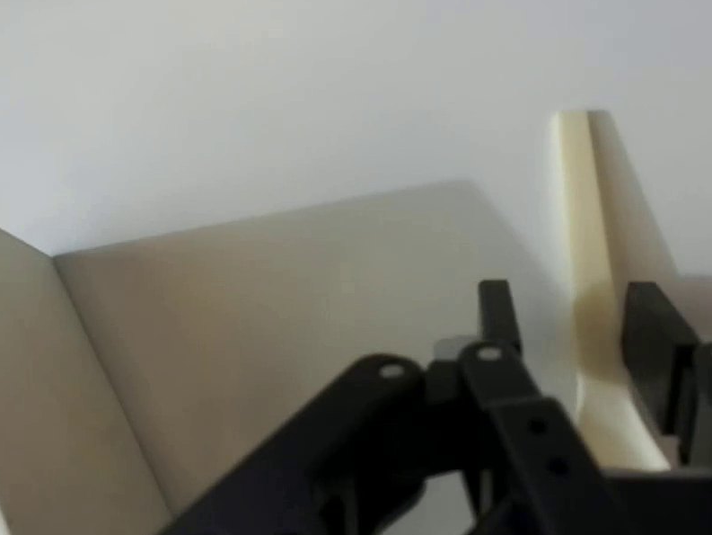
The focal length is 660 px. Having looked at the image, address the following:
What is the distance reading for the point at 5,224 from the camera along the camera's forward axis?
0.24 meters

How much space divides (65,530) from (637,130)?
181 millimetres

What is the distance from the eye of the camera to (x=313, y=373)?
193mm

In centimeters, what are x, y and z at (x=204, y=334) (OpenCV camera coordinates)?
(-4.5, 2.0, 20.6)

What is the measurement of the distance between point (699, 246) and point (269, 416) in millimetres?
132

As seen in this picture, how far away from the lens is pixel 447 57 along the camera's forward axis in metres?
0.22

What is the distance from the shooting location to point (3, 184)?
24.5cm

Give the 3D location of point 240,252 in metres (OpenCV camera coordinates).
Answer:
(-0.036, -0.005, 0.214)

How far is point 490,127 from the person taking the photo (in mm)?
208

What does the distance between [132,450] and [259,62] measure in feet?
0.44

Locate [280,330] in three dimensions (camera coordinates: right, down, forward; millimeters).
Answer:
(-22, 19, 201)

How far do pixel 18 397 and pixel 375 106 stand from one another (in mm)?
131

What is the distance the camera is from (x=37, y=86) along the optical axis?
0.26 metres

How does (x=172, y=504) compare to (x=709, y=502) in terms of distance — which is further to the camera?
(x=172, y=504)

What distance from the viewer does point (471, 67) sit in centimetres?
21.7

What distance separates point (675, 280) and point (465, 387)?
0.305 ft

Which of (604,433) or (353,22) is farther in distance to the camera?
(353,22)

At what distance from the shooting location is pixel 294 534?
8.6 centimetres

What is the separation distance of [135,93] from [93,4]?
4.8 centimetres

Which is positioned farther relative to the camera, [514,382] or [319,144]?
[319,144]

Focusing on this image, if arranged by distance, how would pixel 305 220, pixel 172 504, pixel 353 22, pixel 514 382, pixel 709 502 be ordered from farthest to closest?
pixel 353 22 → pixel 305 220 → pixel 172 504 → pixel 514 382 → pixel 709 502

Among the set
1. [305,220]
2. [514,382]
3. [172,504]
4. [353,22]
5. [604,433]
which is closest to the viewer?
[514,382]

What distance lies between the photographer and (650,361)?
0.14 meters
